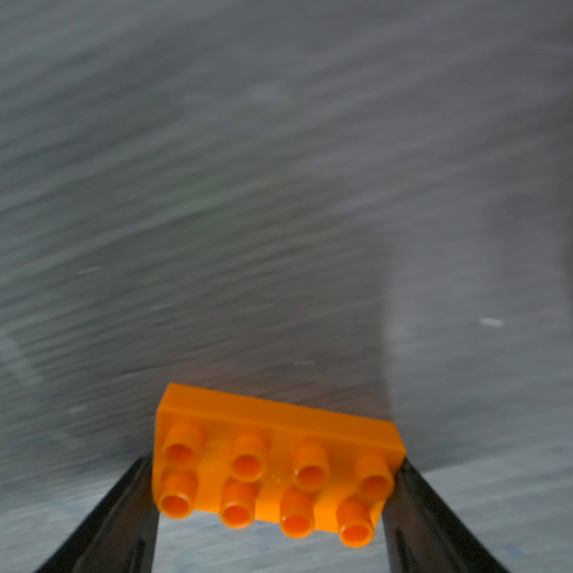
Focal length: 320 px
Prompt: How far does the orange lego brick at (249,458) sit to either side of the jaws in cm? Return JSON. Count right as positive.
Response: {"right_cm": -0.8}

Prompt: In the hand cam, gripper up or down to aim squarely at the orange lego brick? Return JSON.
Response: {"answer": "up"}

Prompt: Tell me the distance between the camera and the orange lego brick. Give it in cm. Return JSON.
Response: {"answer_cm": 7.9}

